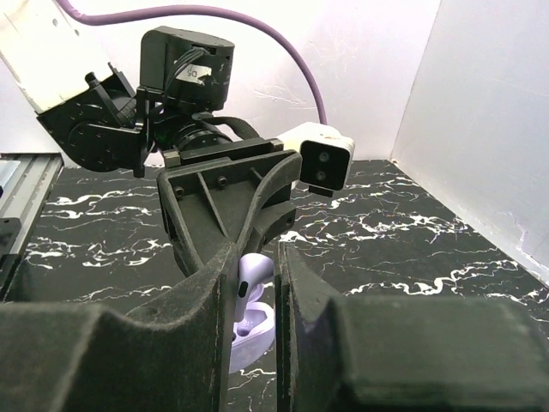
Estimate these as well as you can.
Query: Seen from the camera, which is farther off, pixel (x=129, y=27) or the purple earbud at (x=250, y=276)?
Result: Pixel (x=129, y=27)
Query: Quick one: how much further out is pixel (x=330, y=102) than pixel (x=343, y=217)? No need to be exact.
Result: About 155 mm
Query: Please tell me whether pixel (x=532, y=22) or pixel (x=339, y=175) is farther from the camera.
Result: Pixel (x=532, y=22)
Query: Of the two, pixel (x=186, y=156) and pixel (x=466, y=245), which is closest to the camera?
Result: Pixel (x=186, y=156)
